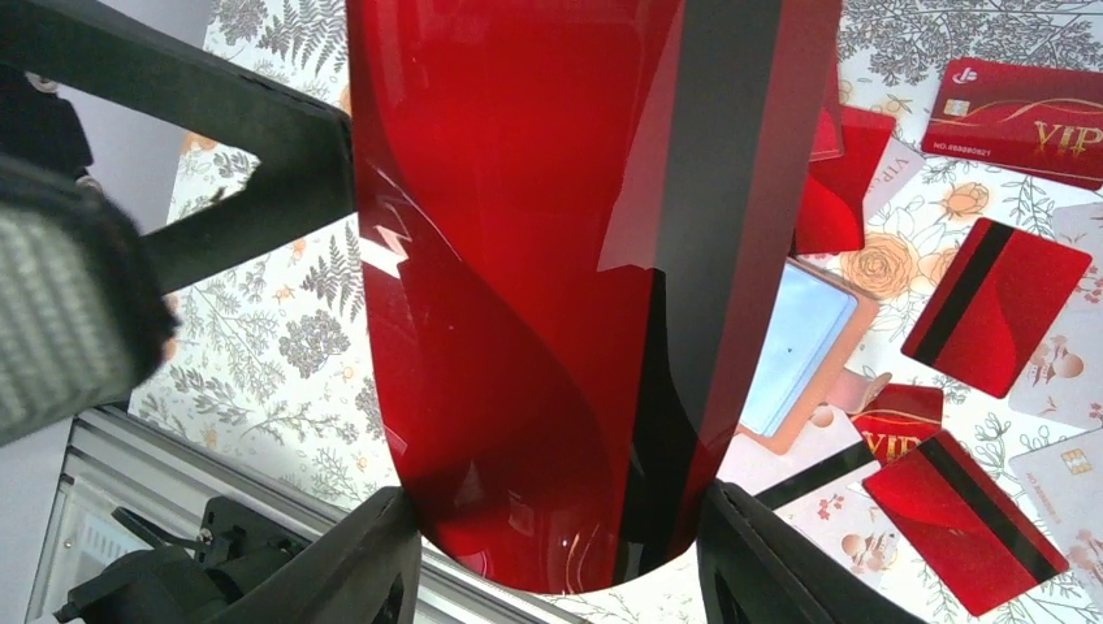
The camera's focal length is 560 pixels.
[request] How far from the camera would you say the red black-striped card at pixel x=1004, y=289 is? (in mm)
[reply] 297 millimetres
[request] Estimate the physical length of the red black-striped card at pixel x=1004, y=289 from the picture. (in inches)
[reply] 3.3 inches
